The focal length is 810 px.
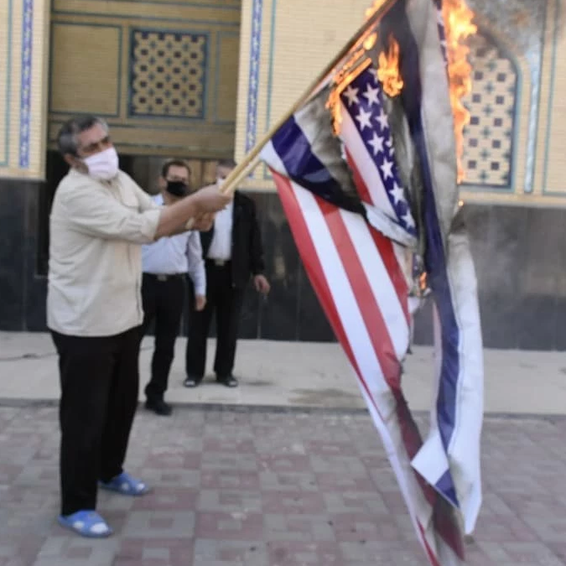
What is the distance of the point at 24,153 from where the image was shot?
365 inches

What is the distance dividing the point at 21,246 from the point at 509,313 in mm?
5749

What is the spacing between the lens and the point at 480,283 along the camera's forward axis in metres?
9.55

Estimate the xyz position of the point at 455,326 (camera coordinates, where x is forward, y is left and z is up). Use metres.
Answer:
(3.12, -0.67, -0.17)

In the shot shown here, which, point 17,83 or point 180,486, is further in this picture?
point 17,83

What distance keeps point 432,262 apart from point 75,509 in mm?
2200

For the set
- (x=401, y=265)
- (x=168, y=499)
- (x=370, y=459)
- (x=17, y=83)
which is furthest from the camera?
(x=17, y=83)

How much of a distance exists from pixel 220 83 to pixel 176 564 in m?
7.42

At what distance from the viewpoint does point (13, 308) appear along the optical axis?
941cm

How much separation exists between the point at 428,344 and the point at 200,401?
3.83 metres

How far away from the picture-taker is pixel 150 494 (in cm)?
462

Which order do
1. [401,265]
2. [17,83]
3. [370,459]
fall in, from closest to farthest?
[401,265], [370,459], [17,83]

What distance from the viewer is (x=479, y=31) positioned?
381 inches

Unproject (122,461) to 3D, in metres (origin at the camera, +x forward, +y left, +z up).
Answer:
(4.61, 0.91, -1.01)

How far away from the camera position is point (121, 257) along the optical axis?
4.04 metres

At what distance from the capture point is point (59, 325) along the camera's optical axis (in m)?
4.00

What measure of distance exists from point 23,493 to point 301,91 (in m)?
6.01

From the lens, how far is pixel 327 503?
4577mm

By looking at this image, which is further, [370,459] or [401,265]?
[370,459]

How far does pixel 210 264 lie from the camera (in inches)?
279

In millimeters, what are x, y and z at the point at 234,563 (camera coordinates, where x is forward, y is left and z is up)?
(3777, 225, -1303)

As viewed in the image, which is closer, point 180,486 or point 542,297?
point 180,486

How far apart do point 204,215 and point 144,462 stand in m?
2.02
